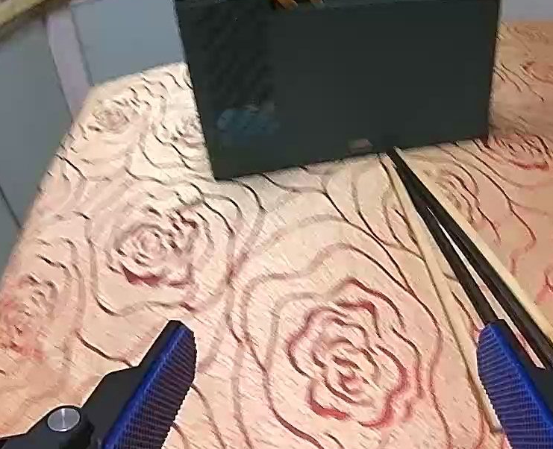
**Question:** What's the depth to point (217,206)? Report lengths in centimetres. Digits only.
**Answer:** 29.7

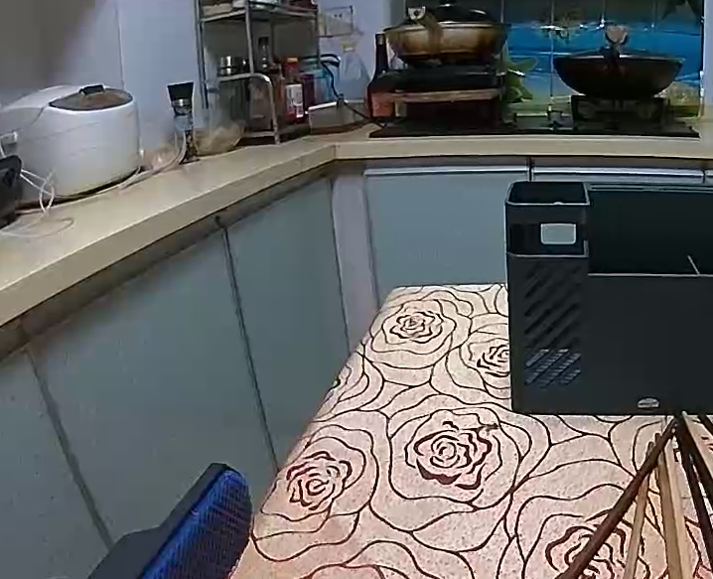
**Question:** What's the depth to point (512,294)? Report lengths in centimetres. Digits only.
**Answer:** 41.6

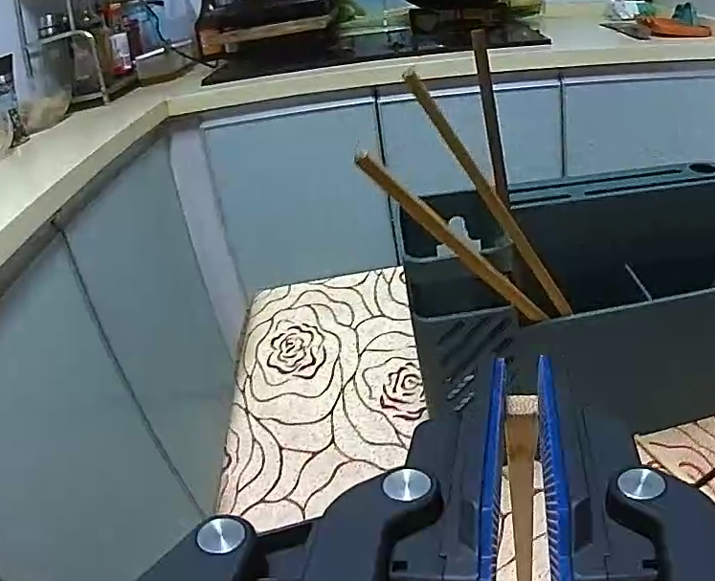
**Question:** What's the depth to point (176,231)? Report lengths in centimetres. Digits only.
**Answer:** 118.7

